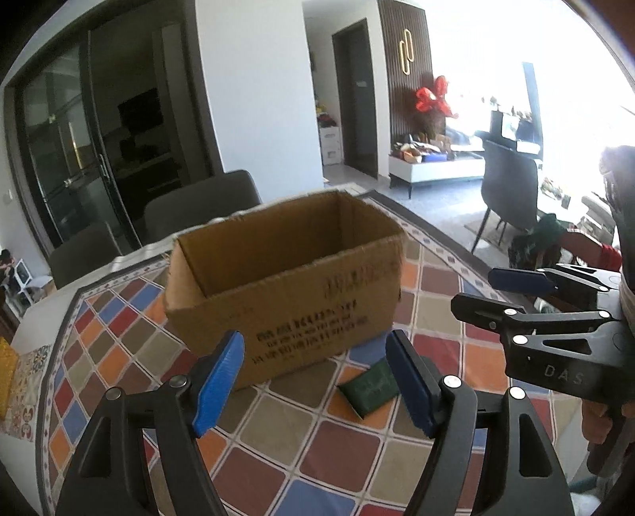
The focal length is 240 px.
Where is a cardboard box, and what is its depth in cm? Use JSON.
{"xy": [286, 285], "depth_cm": 19.2}
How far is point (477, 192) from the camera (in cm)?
234.1
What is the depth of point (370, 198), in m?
0.645
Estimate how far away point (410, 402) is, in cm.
7.8
